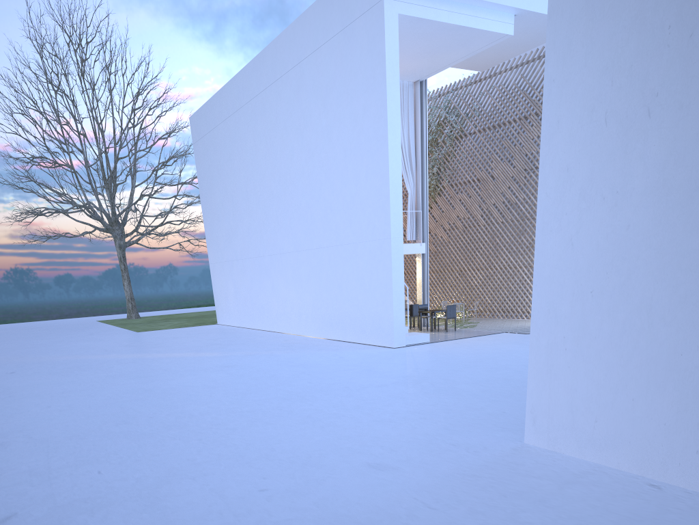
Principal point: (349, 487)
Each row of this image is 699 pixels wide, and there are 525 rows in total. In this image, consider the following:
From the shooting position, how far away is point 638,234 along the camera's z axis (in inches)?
98.2

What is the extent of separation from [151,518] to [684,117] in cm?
280

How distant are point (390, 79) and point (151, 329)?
8889 millimetres

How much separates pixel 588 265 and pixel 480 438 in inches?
45.0

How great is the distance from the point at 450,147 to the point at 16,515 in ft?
36.1

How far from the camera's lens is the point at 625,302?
8.59 ft

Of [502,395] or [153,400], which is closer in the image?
[502,395]

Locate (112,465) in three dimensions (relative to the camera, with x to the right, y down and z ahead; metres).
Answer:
(-1.45, -0.14, 3.44)

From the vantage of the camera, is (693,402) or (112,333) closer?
(693,402)

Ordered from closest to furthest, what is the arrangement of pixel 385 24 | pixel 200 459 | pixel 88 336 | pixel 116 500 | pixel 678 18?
pixel 678 18 < pixel 116 500 < pixel 200 459 < pixel 385 24 < pixel 88 336

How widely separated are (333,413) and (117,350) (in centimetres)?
679

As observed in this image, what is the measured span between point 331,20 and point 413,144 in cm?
234

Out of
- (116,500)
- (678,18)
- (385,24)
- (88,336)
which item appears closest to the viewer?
(678,18)

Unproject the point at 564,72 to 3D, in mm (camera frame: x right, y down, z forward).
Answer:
(1002, -1933, 2614)

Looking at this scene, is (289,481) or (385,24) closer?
(289,481)

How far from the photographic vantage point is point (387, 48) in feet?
21.3

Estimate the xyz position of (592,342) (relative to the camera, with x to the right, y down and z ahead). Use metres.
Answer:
(1.22, -0.73, 2.81)

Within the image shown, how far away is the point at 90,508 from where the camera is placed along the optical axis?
279 centimetres

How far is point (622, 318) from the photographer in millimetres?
2649

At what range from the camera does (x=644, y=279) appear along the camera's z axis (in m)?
2.52

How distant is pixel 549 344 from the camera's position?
3041 millimetres

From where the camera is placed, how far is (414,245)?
9547 millimetres

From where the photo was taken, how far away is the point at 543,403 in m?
3.18
